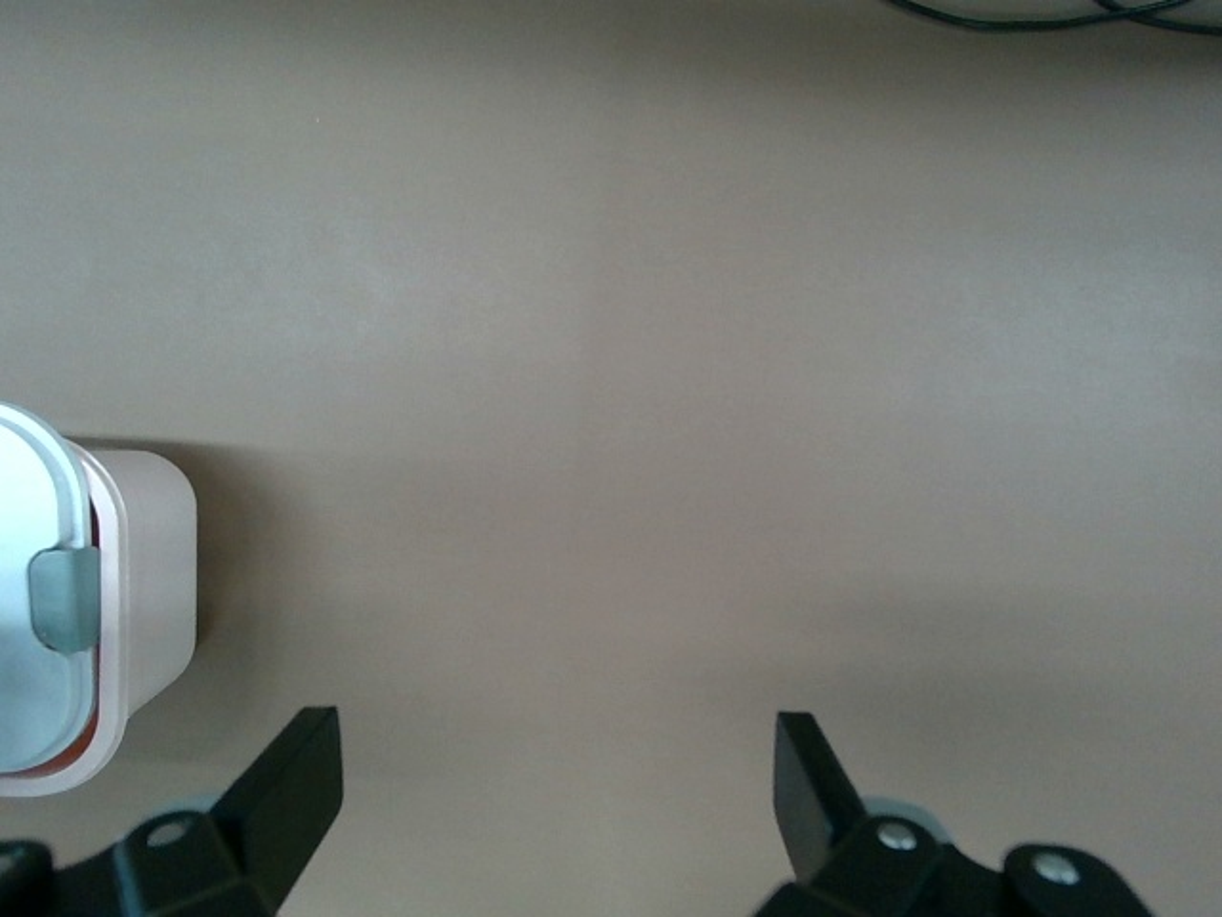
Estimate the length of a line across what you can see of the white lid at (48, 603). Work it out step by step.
Real span ≈ 20.3 cm
Edges: (48, 426), (48, 761)
Span in the image = 761 - 426 = 335 px
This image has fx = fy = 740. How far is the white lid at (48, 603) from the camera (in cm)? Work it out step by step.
Depth = focal length · real span / span in the image = 740 · 20.3 / 335 = 44.8 cm
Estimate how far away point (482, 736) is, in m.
0.61
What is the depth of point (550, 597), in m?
0.60
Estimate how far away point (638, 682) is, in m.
0.61
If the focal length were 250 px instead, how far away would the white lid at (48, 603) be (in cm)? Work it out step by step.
Depth = focal length · real span / span in the image = 250 · 20.3 / 335 = 15.1 cm
